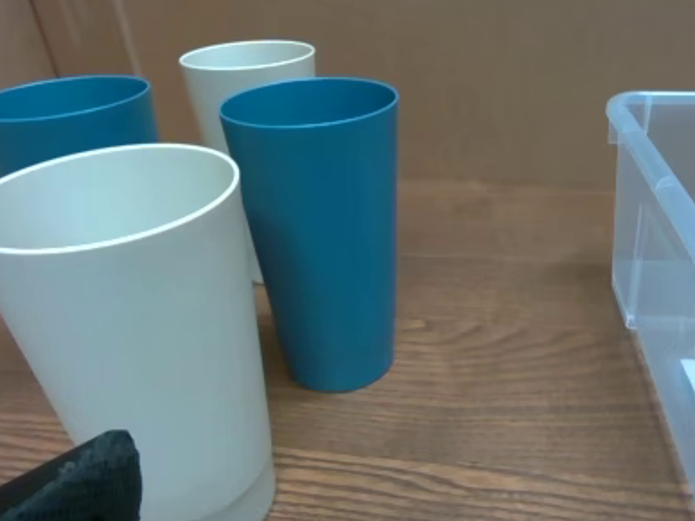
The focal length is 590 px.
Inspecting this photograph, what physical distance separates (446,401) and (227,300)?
168mm

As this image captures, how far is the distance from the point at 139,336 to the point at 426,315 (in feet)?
0.802

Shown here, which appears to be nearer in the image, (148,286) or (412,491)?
(148,286)

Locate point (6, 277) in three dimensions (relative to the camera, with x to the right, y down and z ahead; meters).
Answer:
(-0.101, 0.005, 0.190)

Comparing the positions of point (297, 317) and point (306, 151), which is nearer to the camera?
point (306, 151)

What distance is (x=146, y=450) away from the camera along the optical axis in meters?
0.225

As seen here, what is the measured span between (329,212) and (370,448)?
0.128 metres

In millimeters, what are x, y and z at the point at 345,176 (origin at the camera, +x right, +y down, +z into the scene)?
(0, -39, 276)

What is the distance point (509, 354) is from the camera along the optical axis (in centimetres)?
36.4

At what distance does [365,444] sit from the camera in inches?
12.43

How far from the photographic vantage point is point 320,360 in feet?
1.119

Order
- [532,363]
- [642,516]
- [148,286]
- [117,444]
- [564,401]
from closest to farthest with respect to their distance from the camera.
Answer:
[117,444], [148,286], [642,516], [564,401], [532,363]

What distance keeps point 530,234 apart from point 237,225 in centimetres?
34.5

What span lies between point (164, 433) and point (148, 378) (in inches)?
1.07

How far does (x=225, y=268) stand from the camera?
212 mm

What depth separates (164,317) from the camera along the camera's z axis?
19.9 cm

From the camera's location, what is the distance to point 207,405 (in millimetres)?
226

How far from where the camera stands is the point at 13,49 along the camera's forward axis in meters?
0.644

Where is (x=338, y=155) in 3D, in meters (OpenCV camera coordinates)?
(-0.003, -0.048, 0.269)

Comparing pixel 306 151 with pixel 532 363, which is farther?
pixel 532 363

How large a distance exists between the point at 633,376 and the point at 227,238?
0.258 meters

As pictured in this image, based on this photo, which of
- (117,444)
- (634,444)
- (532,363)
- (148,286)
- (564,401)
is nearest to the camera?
(117,444)

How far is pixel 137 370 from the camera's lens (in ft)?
0.676
